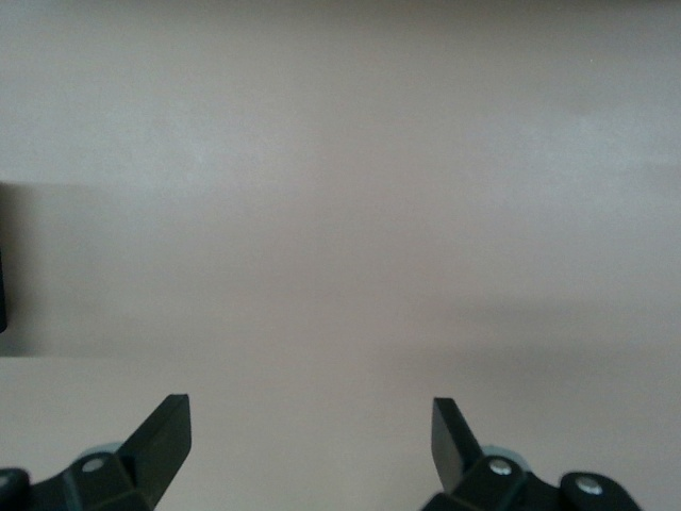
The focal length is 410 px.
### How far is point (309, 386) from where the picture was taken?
roughly 24.2 inches

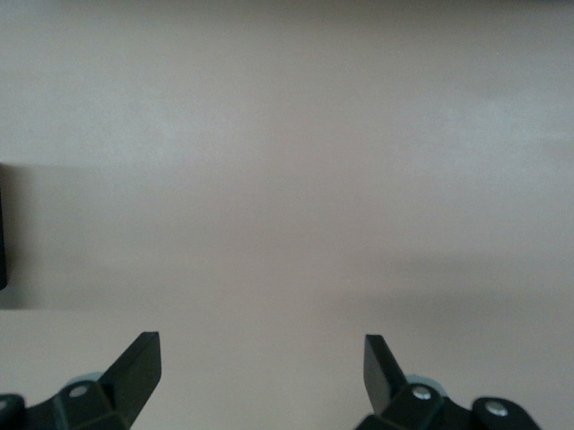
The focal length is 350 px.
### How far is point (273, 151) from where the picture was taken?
roughly 22.9 inches

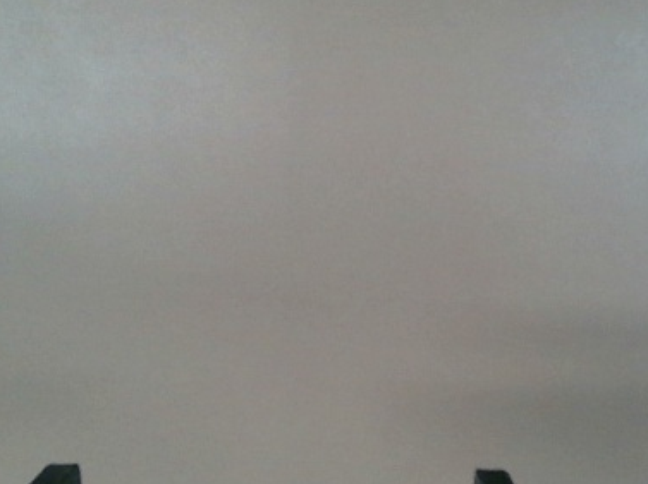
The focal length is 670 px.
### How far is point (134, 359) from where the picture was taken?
roughly 23.9 inches

